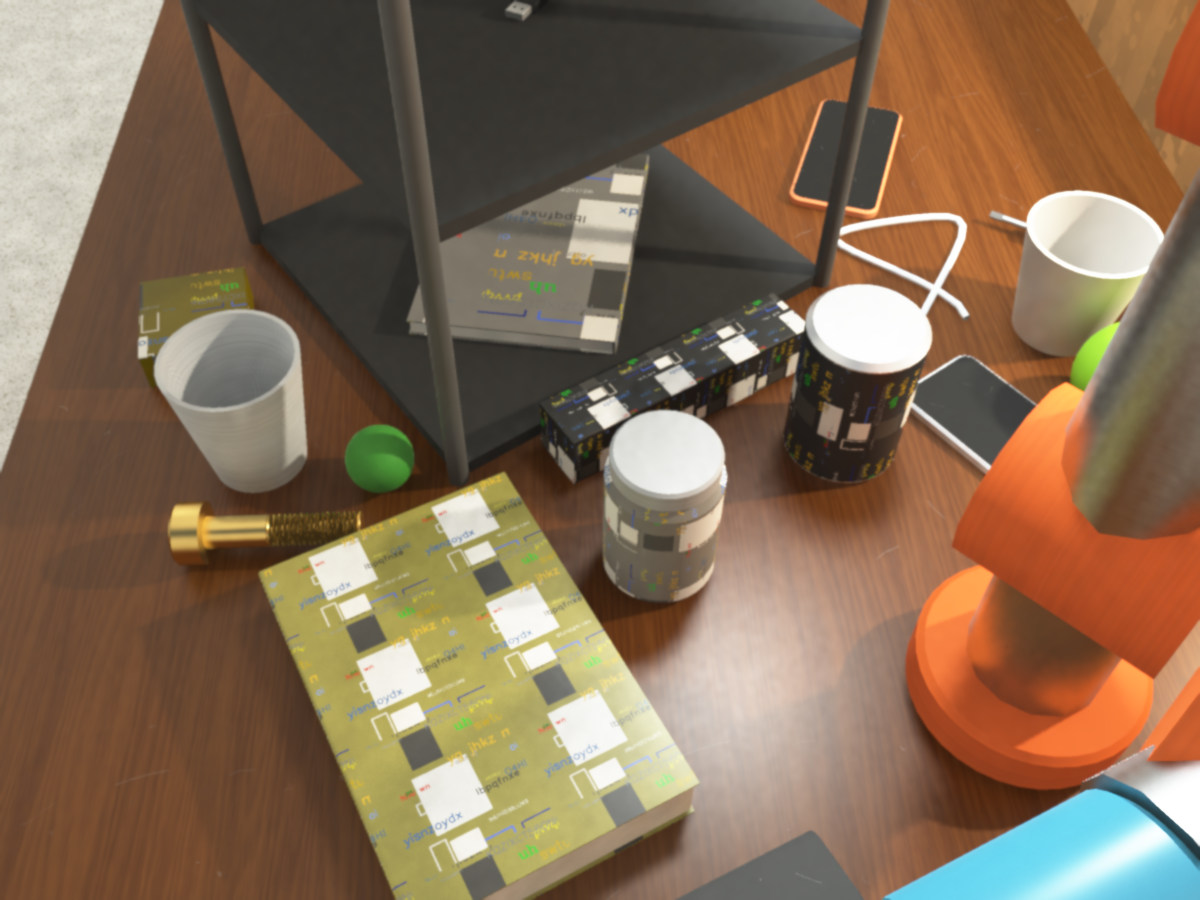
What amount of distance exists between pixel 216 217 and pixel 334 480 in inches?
11.55

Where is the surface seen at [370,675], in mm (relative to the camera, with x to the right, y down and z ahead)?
(-122, 120, 616)

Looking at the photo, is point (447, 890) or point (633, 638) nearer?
point (447, 890)

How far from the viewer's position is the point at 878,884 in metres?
0.583

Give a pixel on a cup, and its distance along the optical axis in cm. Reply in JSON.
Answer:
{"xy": [237, 375], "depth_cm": 74.2}

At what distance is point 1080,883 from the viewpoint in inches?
10.83

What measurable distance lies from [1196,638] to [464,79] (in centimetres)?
53.8

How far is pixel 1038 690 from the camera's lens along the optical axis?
1.930 feet

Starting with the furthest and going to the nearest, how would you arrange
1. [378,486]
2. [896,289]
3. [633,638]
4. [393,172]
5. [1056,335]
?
1. [896,289]
2. [1056,335]
3. [378,486]
4. [633,638]
5. [393,172]

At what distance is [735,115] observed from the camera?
39.61 inches

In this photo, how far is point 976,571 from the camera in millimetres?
663

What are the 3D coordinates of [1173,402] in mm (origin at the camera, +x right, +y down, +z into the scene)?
(218, -18, 442)

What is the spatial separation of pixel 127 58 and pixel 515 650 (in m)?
2.399

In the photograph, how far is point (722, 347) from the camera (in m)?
0.766

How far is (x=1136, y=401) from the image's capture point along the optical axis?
1.494ft

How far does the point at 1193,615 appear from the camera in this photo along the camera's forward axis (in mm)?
479

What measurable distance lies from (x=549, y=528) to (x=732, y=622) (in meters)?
0.128

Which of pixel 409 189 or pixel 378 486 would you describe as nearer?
pixel 409 189

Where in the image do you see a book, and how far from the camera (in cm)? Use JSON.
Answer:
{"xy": [547, 267], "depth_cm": 84.2}
